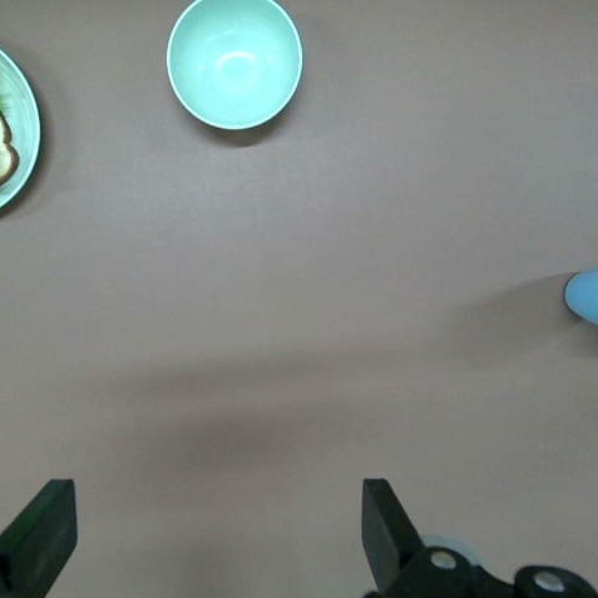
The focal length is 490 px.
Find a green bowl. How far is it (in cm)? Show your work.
Pixel: (235, 55)
Opposite edges: (167, 64), (301, 64)
Span in pixels = 301 - 167 = 134 px
Real span ~ 13.7 cm
Depth = focal length * real span / span in pixels = 490 * 13.7 / 134 = 50.1 cm
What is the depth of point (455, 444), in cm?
59.0
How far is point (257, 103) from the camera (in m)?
0.528
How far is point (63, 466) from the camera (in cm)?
58.3
